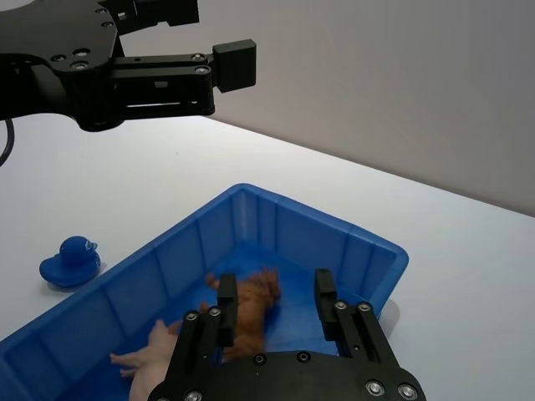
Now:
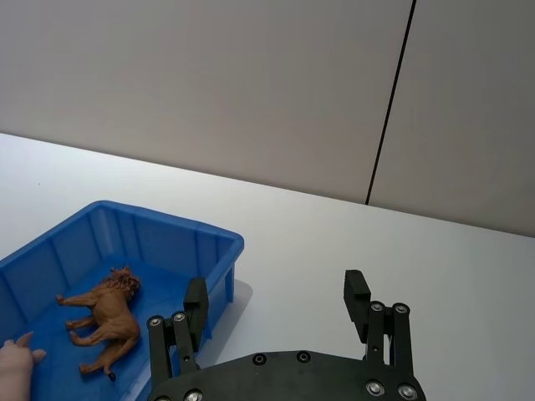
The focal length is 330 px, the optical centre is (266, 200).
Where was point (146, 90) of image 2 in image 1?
[288, 63]
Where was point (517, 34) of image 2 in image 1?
out of view
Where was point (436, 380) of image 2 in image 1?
out of view
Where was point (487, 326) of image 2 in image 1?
out of view
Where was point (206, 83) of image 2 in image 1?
[358, 56]
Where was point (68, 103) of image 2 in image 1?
hidden
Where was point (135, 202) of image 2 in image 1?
[266, 183]
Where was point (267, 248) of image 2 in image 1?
[415, 260]
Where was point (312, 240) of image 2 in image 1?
[473, 258]
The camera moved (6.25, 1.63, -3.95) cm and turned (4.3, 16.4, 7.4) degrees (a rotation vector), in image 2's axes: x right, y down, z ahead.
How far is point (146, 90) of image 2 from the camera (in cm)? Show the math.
Same point in image 1: (288, 63)
Lens distortion: small
With the camera's turn undone = (288, 63) rotated by (-4.3, -16.4, -7.4) degrees = (177, 92)
Shift in x = 177 − 146 = 31 px
Pixels from centre = 177 − 266 = -89 px
Depth = (focal length × move right − pixels from centre × move ahead) / shift = (330 × 6.25 − (-89) × (-3.95)) / 31 = (2062.5 − 351.55) / 31 = 1710.95 / 31 = 55.2 cm
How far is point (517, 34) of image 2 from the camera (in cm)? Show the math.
Same point in image 1: out of view, so can't triangulate
Estimated depth ≈ 36.7 cm
